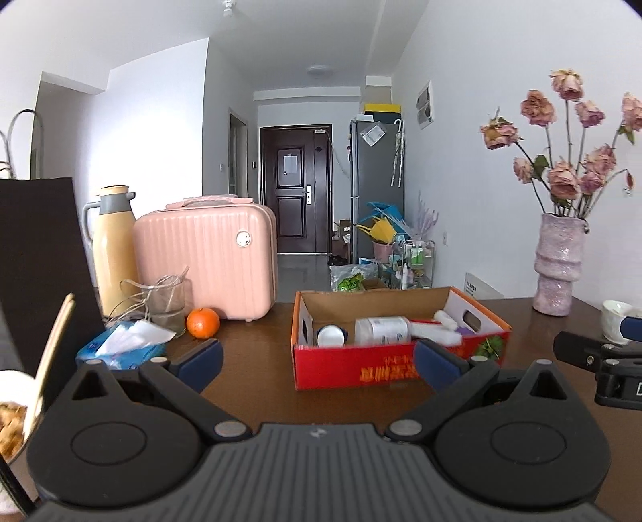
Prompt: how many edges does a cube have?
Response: twelve edges

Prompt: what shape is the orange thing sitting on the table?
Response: it's round, like a ball.

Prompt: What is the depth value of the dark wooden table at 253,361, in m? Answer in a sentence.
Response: The image puts the dark wooden table at 253,361 at a depth of 0.465 m.

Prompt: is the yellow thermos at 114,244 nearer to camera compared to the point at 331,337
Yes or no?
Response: no

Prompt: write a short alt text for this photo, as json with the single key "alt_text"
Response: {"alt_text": "a robot gripper at a cluttered brown table in a home, with various items and a hallway behind"}

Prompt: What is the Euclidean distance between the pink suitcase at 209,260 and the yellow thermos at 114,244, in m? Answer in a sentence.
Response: Taking depth into account, the pink suitcase at 209,260 and the yellow thermos at 114,244 are 0.254 m apart.

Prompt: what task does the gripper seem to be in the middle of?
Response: it might be sorting or tidying things on the table, but it isn't clearly holding anything yet.

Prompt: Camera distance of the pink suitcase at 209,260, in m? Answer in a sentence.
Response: Relative to the camera, the pink suitcase at 209,260 sits at a depth of 0.572 m.

